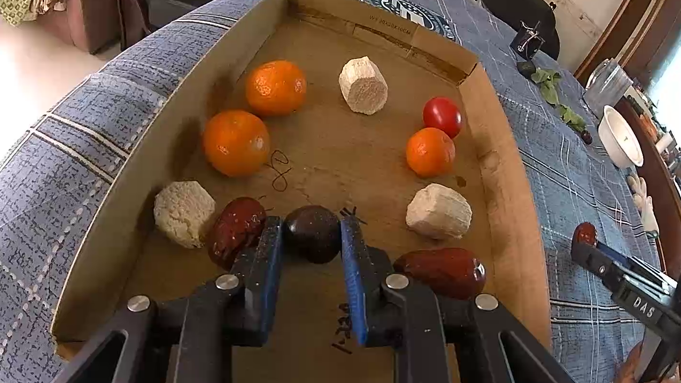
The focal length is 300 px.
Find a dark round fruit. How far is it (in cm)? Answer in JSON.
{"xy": [312, 233], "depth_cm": 11.5}
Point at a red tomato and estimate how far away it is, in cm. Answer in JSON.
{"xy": [441, 116], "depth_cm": 19.3}
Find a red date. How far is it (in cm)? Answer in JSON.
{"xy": [236, 230], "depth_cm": 11.1}
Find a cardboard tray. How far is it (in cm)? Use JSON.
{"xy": [513, 208], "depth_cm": 15.8}
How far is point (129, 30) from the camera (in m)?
1.117
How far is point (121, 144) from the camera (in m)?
0.129
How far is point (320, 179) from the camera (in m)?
0.155
